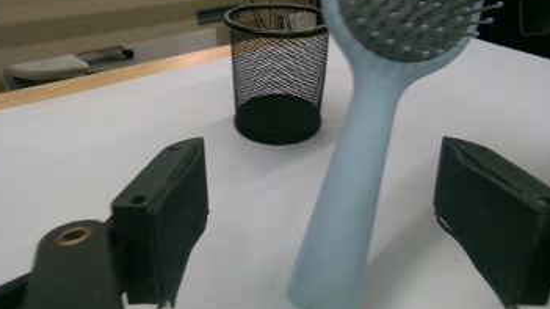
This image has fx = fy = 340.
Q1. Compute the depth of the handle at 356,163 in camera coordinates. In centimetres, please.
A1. about 14.4 centimetres

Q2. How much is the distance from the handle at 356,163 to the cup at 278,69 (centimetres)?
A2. about 13.8 centimetres

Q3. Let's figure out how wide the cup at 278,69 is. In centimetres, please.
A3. about 7.5 centimetres

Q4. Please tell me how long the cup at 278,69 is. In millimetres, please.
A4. about 123 millimetres

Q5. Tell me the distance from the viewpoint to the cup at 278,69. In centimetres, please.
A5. about 26.1 centimetres

